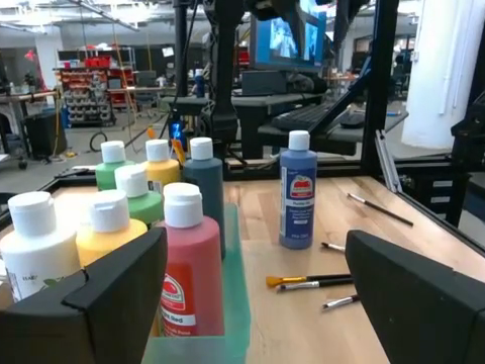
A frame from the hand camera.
To tap the green bottle seen at (114, 157) on the edge farthest from the gripper, which edge should the gripper aim for, right or left as seen by the camera?
Left
If a visual-servo error is the green bottle seen at (114, 157)'s pixel position minus the purple paint bottle seen at (298, 160)'s, does the x part of that error point right or left?
Left
